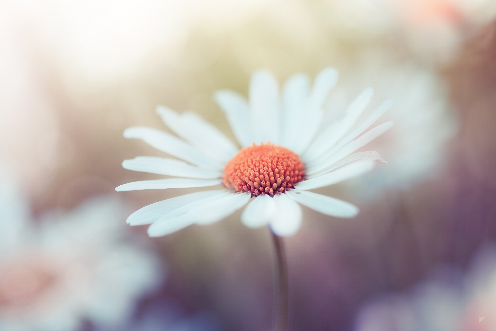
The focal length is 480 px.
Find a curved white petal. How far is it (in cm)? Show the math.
Pixel: (168, 184)
Endpoints: (115, 188), (221, 181)
Span in pixels = √((221 − 115)² + (188 − 181)²) = 106 px
Real span ≈ 1.6 cm
Distance from the camera = focal length × real span ÷ span in pixels = 480 × 1.6 ÷ 106 = 7.2 cm
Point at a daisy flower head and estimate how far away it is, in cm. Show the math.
Pixel: (260, 157)
Endpoints: (115, 189), (391, 122)
Span in pixels = √((391 − 115)² + (189 − 122)²) = 284 px
Real span ≈ 4.8 cm
Distance from the camera = focal length × real span ÷ span in pixels = 480 × 4.8 ÷ 284 = 8.1 cm
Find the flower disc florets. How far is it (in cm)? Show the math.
Pixel: (263, 170)
Endpoints: (222, 175), (303, 166)
Span in pixels = √((303 − 222)² + (175 − 166)²) = 81 px
Real span ≈ 1.4 cm
Distance from the camera = focal length × real span ÷ span in pixels = 480 × 1.4 ÷ 81 = 8.3 cm
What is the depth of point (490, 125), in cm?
10.6
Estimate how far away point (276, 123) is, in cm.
9.4
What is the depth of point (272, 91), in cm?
9.4
